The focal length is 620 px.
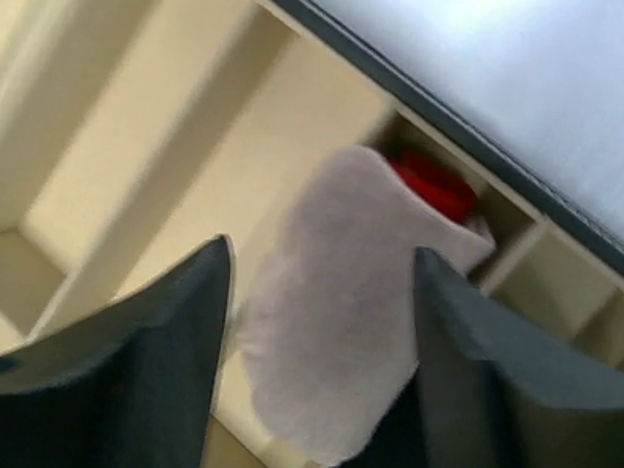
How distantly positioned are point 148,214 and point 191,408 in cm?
15.1

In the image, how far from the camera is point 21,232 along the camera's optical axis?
0.30 m

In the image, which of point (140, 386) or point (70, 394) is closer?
point (70, 394)

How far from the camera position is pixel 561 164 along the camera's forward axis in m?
0.22

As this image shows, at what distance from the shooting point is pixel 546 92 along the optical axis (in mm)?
219

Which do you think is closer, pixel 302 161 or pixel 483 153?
pixel 483 153

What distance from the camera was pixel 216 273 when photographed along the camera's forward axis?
132 millimetres

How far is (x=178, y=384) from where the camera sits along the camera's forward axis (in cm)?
10.6

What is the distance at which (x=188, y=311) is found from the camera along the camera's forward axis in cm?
11.0

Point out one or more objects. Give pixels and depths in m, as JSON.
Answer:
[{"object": "rolled sock", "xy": [334, 332], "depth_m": 0.193}]

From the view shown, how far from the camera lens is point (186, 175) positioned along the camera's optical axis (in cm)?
25.4

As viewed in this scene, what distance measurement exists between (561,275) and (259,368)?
11.3 cm

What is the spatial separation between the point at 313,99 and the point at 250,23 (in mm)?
48

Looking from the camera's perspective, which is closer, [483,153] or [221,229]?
[483,153]

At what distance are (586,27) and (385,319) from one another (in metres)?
0.13

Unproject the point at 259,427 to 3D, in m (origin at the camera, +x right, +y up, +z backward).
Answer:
(-0.022, -0.082, -0.274)

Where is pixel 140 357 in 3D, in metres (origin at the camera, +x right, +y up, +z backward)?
(-0.023, -0.017, -0.087)

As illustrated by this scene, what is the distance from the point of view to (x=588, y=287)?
0.726 feet
